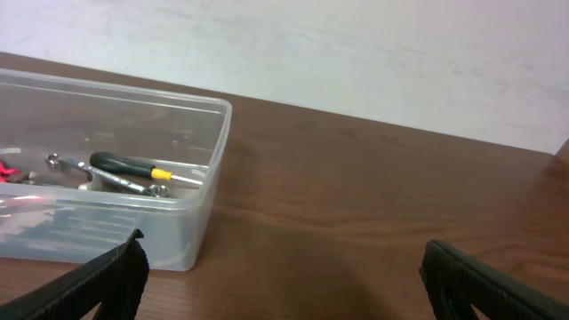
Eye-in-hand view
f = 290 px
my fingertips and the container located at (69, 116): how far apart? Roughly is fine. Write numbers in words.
Four hundred millimetres
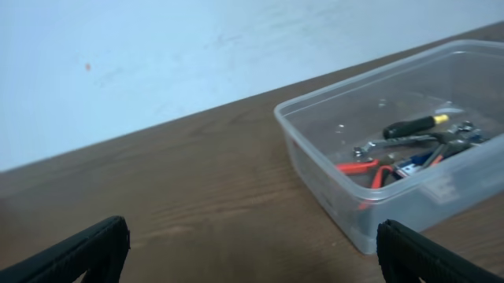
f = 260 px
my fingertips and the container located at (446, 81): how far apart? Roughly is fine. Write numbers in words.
Four hundred forty-nine millimetres
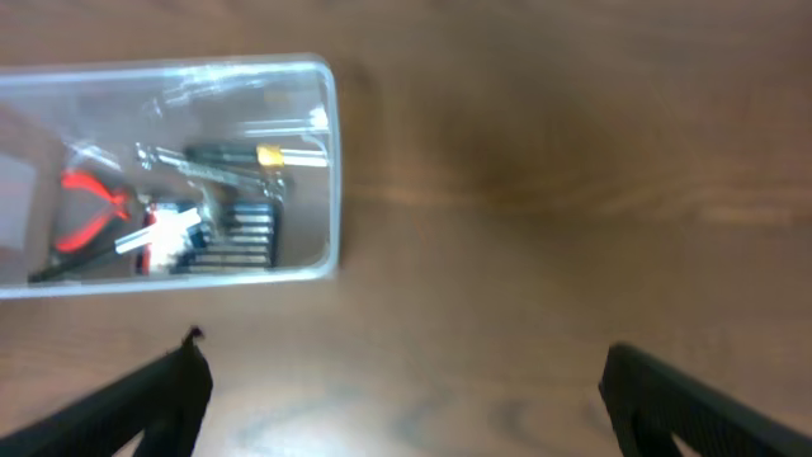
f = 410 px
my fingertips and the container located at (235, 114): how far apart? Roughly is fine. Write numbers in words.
Four hundred twenty-one millimetres
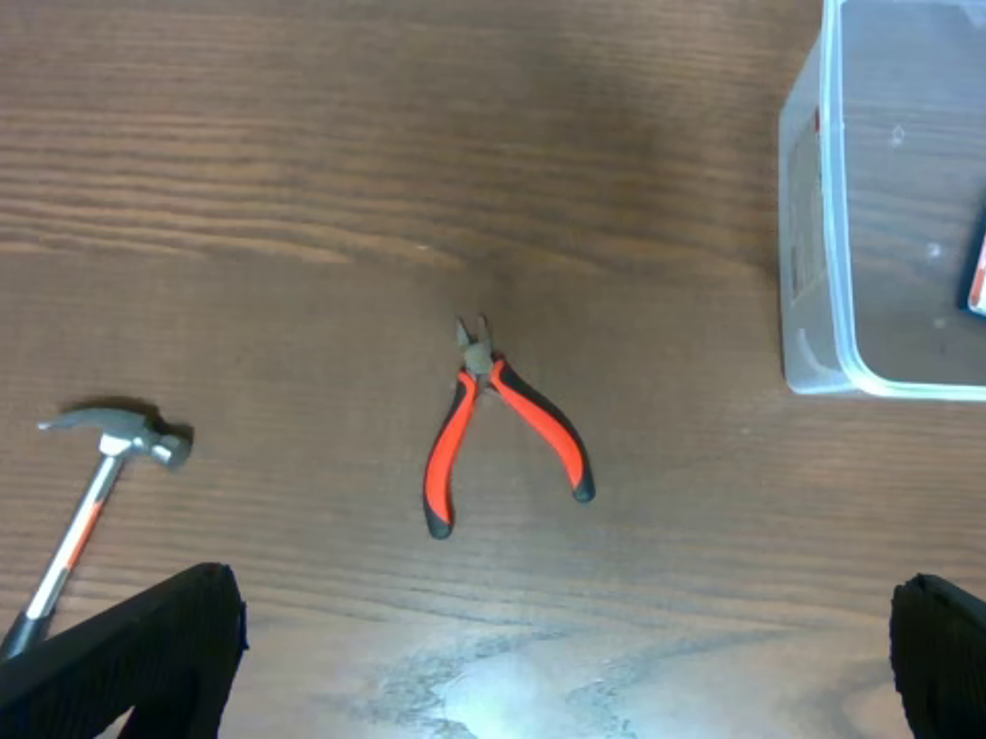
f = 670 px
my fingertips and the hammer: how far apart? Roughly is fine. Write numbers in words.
Three hundred six millimetres
